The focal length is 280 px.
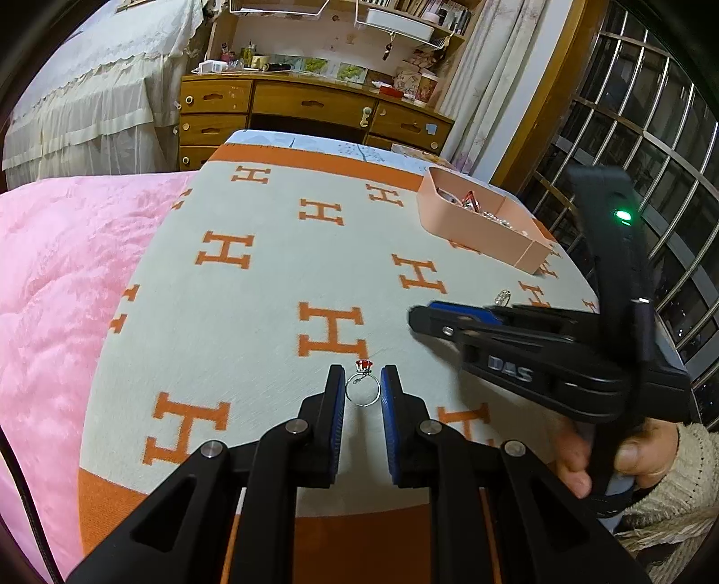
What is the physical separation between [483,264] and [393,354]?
0.618 ft

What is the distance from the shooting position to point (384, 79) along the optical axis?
1169 mm

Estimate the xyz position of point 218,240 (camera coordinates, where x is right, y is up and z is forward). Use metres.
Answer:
(-0.121, 0.056, 0.214)

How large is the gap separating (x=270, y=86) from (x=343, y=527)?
123.0 centimetres

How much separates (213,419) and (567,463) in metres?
0.20

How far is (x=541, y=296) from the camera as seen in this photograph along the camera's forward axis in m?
0.30

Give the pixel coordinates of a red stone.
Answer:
(364,366)

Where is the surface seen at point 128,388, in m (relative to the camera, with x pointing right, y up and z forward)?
(-0.138, -0.050, 0.118)

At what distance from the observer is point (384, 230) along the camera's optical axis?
0.942 feet

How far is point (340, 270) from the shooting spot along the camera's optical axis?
0.23 m

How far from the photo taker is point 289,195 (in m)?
0.28

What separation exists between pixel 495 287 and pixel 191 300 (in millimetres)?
291

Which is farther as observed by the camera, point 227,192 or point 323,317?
point 227,192

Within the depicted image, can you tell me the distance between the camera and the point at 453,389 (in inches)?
7.14

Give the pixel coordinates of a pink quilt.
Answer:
(59, 287)

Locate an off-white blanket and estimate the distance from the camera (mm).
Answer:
[252,287], 192 mm

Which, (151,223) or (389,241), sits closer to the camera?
(389,241)

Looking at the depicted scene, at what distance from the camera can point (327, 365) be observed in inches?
6.67

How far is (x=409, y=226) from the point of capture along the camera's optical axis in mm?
307

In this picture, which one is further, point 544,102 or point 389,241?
point 544,102
